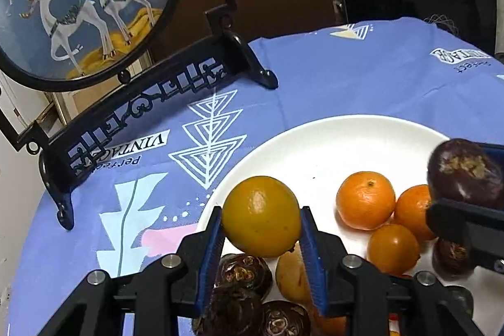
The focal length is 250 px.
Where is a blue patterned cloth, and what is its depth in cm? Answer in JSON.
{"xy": [367, 78], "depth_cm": 33.6}
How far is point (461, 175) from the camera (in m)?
0.076
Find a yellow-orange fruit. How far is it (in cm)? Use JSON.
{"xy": [261, 215], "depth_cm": 9.7}
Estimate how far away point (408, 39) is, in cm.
39.3
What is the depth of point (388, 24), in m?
0.467
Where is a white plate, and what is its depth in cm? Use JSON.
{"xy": [330, 140], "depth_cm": 24.1}
